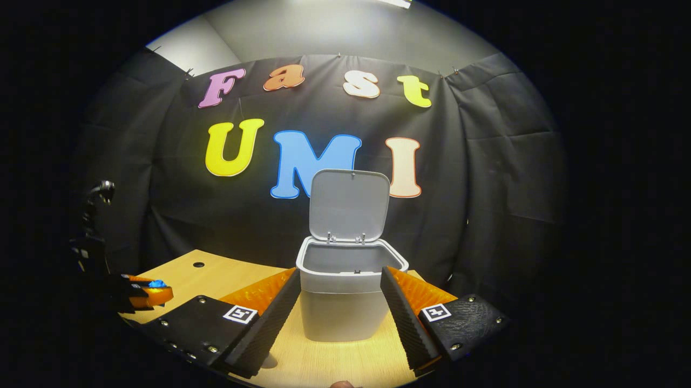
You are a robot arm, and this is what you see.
Give me the depth of the bin at (345, 307).
1. 0.127 m 2. 0.256 m 3. 0.063 m 4. 0.031 m
Answer: 2
From the camera, how far is the spot at (207, 253)?
1. 0.310 m 2. 0.626 m
Answer: 2
farther from camera: the spot at (336, 191) or the spot at (318, 132)?
1. the spot at (336, 191) 2. the spot at (318, 132)
Answer: 2
Estimate the camera's range to the spot at (342, 277).
1. 0.369 m 2. 0.242 m
Answer: 2
What's the distance from my viewpoint to the spot at (460, 166)?
1. 0.719 m 2. 2.897 m 3. 1.443 m
Answer: 1
Please report the distance between the lens and the spot at (232, 244).
1. 0.341 m 2. 0.639 m
Answer: 2
From this vantage point, how far off is the spot at (444, 188)?
1. 0.724 m 2. 0.298 m 3. 0.464 m 4. 0.191 m
Answer: 1
